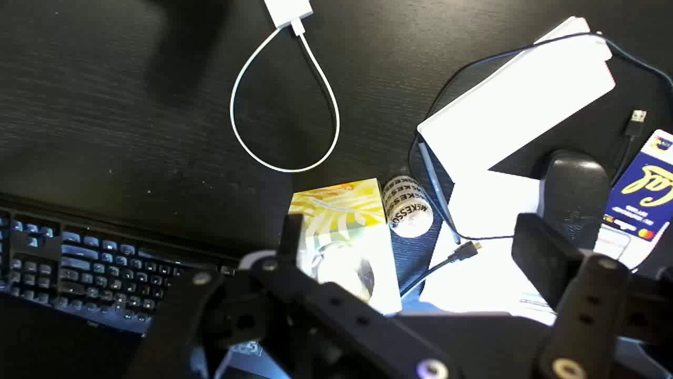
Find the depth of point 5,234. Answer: It's 20.1 inches away.
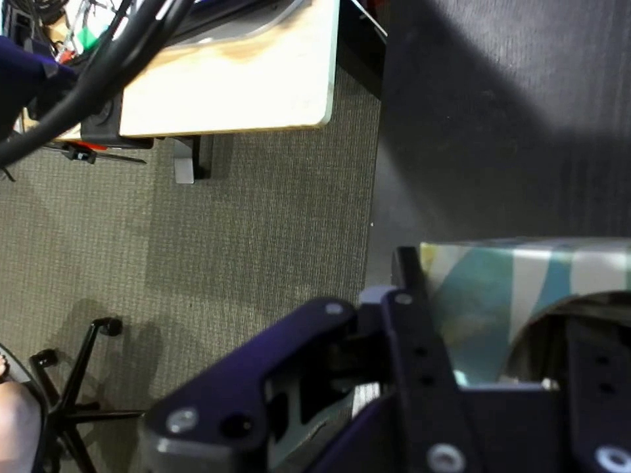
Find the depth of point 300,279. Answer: It's 56.3 inches away.
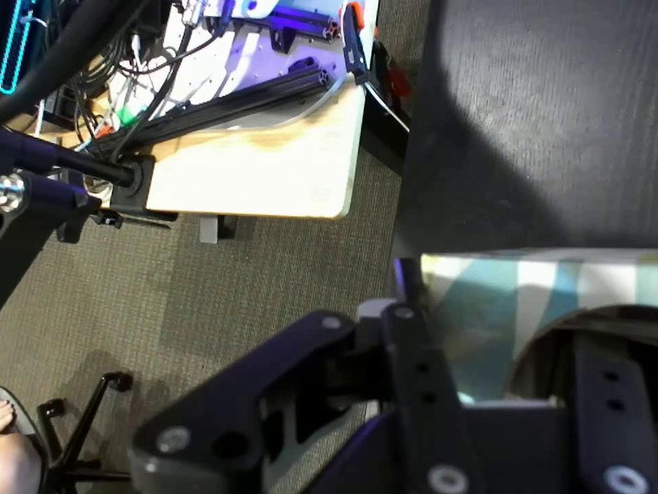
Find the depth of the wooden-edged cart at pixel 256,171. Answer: It's 26.1 inches away.
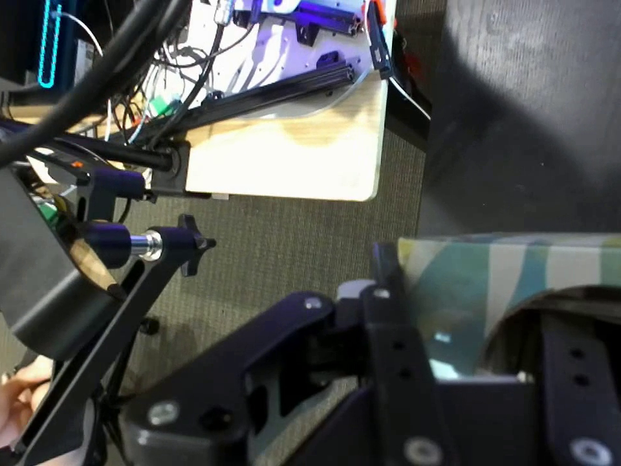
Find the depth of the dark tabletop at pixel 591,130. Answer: It's 20.7 inches away.
